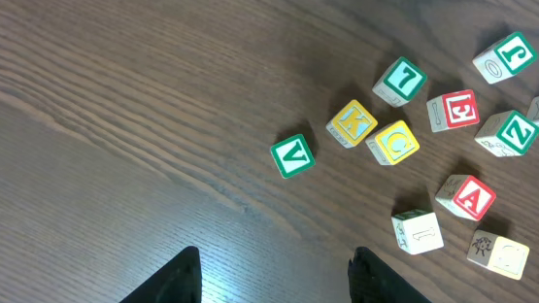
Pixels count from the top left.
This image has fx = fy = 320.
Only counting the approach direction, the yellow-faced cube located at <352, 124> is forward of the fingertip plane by 184 mm.
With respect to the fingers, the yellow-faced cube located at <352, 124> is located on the right.
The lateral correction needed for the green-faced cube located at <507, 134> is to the right.
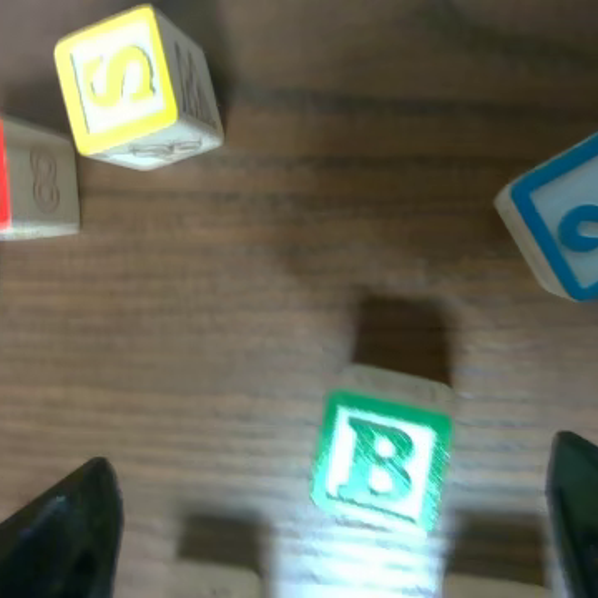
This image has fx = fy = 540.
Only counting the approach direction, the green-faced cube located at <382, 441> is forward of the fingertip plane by 28 mm.
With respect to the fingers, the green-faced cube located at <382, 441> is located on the right.
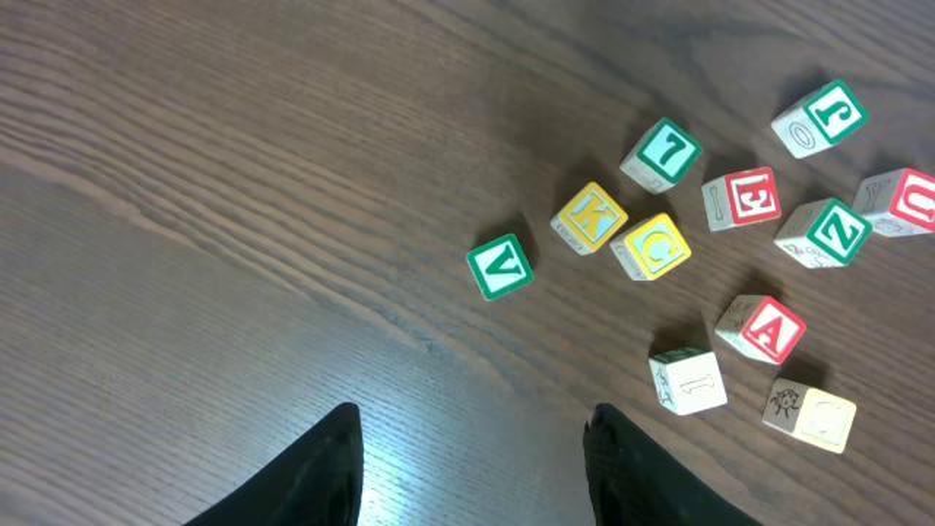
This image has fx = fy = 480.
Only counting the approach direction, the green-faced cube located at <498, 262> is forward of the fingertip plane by 172 mm.
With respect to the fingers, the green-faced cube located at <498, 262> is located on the right.
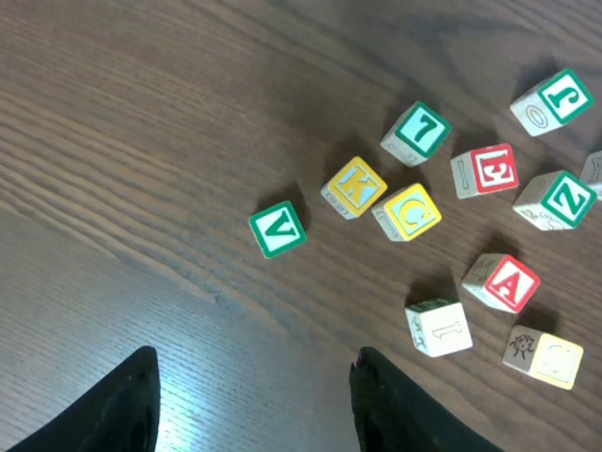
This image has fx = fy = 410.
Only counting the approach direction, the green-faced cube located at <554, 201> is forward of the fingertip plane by 181 mm.
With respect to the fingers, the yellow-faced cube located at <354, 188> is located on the right.
